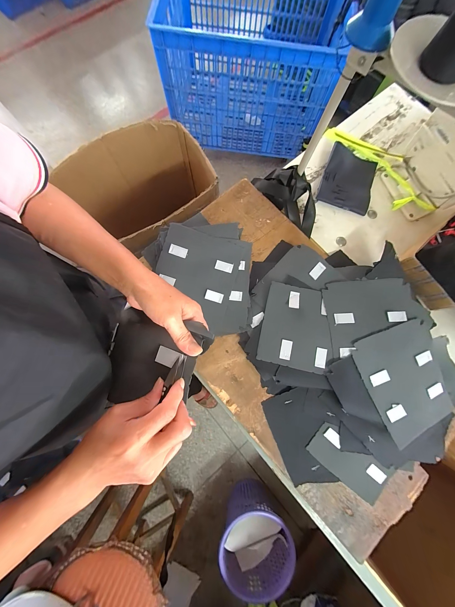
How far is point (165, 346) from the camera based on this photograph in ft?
0.832

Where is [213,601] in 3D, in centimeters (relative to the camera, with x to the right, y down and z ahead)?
(-6.7, 147.1, 104.4)

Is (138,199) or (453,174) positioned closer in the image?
(453,174)

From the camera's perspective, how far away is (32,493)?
198mm

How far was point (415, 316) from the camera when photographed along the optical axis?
42.3 centimetres

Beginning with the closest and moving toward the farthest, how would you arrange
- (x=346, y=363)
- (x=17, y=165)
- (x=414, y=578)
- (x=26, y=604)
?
(x=17, y=165) → (x=346, y=363) → (x=26, y=604) → (x=414, y=578)

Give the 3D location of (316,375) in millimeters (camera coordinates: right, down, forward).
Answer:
(170, 139, 406)

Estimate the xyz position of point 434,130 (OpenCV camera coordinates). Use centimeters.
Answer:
(42.0, -35.1, 43.0)

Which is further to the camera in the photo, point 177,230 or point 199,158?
point 199,158

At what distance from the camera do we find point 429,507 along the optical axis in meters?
0.826

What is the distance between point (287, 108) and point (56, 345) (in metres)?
1.476

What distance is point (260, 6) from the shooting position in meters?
1.323

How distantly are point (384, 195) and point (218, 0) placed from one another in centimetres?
208.3

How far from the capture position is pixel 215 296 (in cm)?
44.5

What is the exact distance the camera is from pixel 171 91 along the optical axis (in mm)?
1197

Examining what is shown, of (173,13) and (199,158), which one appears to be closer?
(199,158)

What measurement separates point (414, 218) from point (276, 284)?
413 millimetres

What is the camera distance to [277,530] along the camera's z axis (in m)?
0.853

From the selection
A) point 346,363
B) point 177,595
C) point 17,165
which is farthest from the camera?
point 177,595

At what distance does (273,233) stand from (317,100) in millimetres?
1011

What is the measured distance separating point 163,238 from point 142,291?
0.855 feet

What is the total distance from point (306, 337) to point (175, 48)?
141.3cm

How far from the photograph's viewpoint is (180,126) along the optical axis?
2.644 feet
